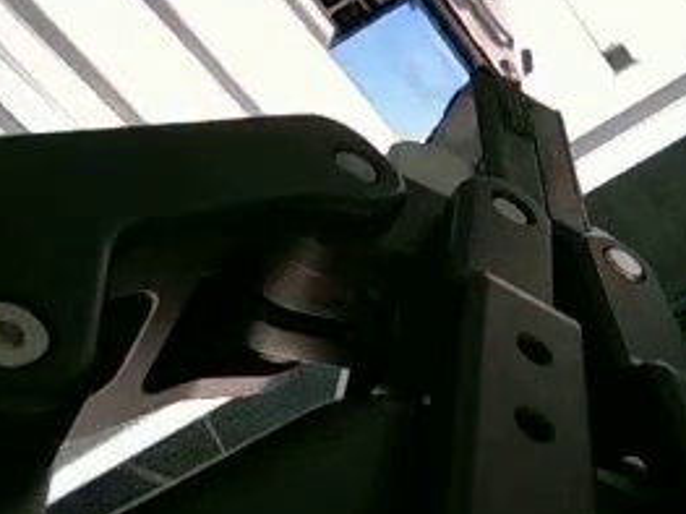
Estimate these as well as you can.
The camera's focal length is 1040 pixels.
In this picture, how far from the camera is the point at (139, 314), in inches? Roughly 4.0 in
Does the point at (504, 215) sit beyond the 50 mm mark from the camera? Yes
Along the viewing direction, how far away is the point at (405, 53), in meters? Roughly 0.196 m
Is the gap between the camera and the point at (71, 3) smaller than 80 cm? Yes
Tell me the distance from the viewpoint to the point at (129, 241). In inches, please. Roughly 3.8 in
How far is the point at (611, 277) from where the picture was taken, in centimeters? Roughly 12.3 cm
